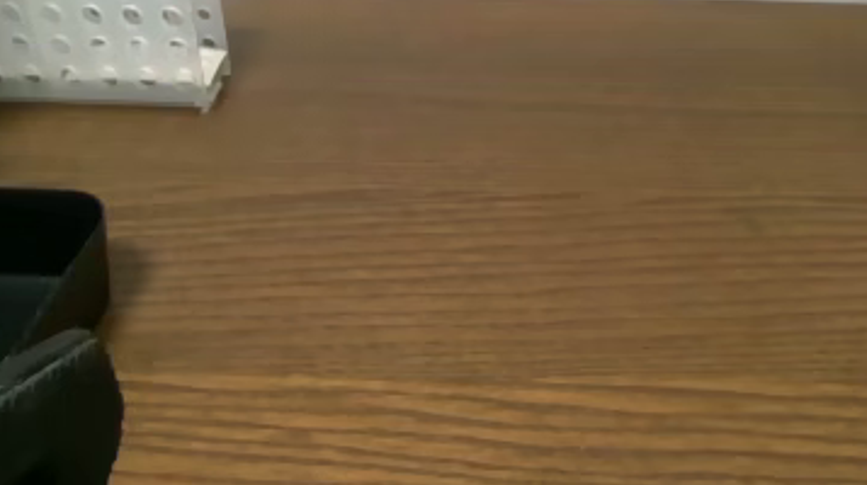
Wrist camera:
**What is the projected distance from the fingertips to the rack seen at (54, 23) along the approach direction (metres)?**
0.345

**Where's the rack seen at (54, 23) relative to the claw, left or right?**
left

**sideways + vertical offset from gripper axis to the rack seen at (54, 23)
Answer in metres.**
left: 0.257, then down: 0.080

